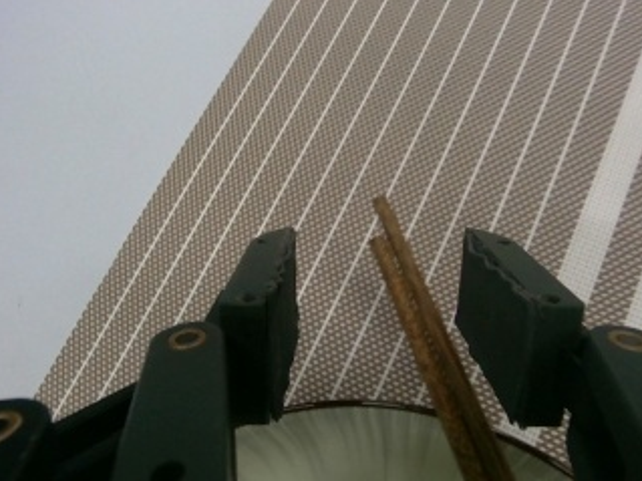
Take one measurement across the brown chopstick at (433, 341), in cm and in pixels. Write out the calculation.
Physical size: about 1.0 cm
Edges: (412, 351), (447, 336)
Size in the image = sqrt((447 - 412)^2 + (351 - 336)^2) = 38 px
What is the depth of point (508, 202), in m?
0.15
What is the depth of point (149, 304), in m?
0.17
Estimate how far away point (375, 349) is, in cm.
14.6
